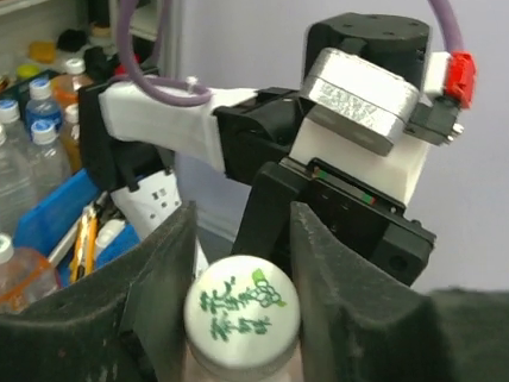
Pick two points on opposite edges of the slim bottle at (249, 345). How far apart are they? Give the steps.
Actual size ~ 2.5 cm
Opposite edges: (188, 345), (297, 345)
Apparent size = 297 - 188 = 109 px
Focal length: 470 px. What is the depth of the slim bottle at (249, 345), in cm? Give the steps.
Depth = focal length * actual size / apparent size = 470 * 2.5 / 109 = 10.8 cm
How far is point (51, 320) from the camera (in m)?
0.06
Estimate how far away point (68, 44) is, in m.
2.43
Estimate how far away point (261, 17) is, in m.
0.65
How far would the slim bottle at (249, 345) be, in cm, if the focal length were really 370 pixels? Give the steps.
Depth = focal length * actual size / apparent size = 370 * 2.5 / 109 = 8.5 cm
